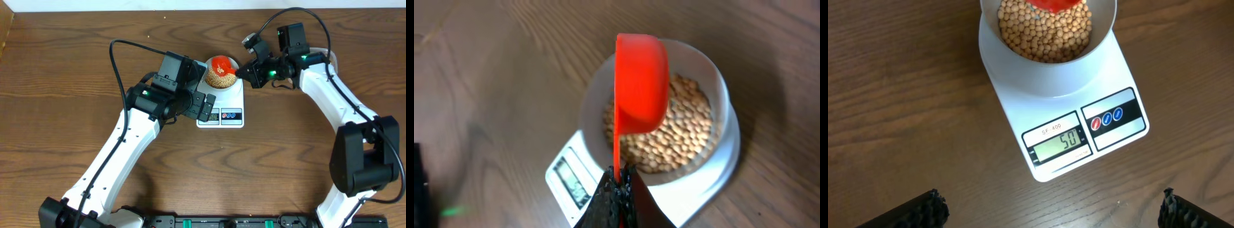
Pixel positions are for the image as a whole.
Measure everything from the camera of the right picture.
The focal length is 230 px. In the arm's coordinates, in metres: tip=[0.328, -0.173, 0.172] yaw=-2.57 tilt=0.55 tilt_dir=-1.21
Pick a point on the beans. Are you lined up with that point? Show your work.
Beans: at (1046, 32)
Going straight down, the gripper lands at: (1034, 169)
Gap right in the image ≈ 0.008 m
Gap up in the image ≈ 0.138 m
Image right, in the arm's axes = (cos(yaw), sin(yaw)) = (cos(-2.57), sin(-2.57)) = (-0.841, -0.541)
Image up, in the arm's axes = (-sin(yaw), cos(yaw)) = (0.541, -0.841)
Move = gap right × image right + gap up × image up = 0.008 × (-0.841, -0.541) + 0.138 × (0.541, -0.841) = (0.068, -0.120) m
Target = tip + move = (0.328, -0.173) + (0.068, -0.120) = (0.396, -0.293) m
Length of the move = √(0.068² + (-0.120)²) = 0.138 m
Lined up (within 0.02 m)? 0.138 ≥ 0.02, so no
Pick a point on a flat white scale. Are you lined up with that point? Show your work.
Flat white scale: at (1015, 98)
Going straight down, the gripper lands at: (1034, 169)
Gap right in the image ≈ -0.022 m
Gap up in the image ≈ 0.076 m
Image right, in the arm's axes = (cos(yaw), sin(yaw)) = (cos(-2.57), sin(-2.57)) = (-0.841, -0.541)
Image up, in the arm's axes = (-sin(yaw), cos(yaw)) = (0.541, -0.841)
Move = gap right × image right + gap up × image up = -0.022 × (-0.841, -0.541) + 0.076 × (0.541, -0.841) = (0.060, -0.052) m
Target = tip + move = (0.328, -0.173) + (0.060, -0.052) = (0.388, -0.225) m
Length of the move = √(0.060² + (-0.052)²) = 0.079 m
Lined up (within 0.02 m)? 0.079 ≥ 0.02, so no
